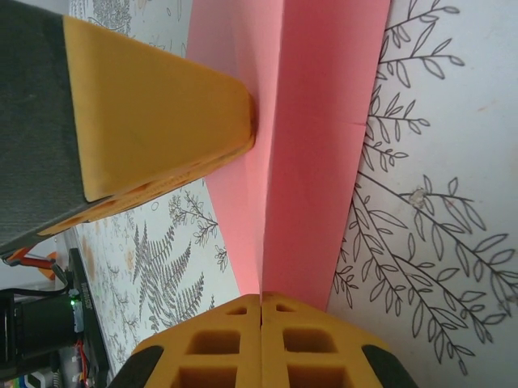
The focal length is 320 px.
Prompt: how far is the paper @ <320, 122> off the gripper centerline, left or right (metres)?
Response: 0.014 m to the right.

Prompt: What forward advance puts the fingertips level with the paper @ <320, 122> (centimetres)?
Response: 0.9 cm.

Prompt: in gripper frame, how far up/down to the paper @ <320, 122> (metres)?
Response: 0.053 m up.

